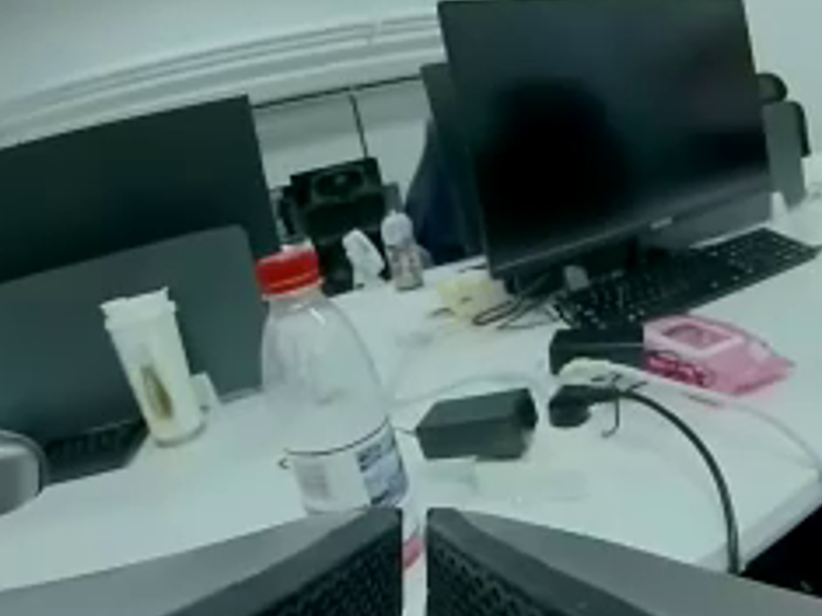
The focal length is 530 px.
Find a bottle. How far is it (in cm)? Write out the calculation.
Location: (323, 390)
Endpoints: (274, 409), (377, 375)
Span in pixels = sqrt((377 - 274)^2 + (409 - 375)^2) = 108 px
Actual span ≈ 5.9 cm
Depth = focal length * actual span / span in pixels = 530 * 5.9 / 108 = 29.0 cm
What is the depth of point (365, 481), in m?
0.269
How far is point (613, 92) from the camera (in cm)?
73.7
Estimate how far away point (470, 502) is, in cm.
39.1
